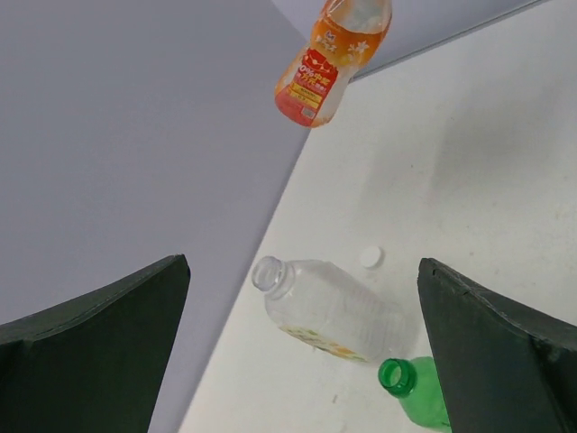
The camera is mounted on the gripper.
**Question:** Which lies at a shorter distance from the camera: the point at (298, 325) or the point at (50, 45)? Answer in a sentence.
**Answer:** The point at (298, 325) is closest.

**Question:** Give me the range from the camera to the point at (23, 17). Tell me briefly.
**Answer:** About 64.5 cm.

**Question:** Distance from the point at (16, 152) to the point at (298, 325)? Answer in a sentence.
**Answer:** It's about 52.9 cm.

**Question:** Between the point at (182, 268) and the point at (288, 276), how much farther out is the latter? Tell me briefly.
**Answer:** Close to 26.3 cm.

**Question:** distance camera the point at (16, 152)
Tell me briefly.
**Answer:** Roughly 63.2 cm from the viewpoint.

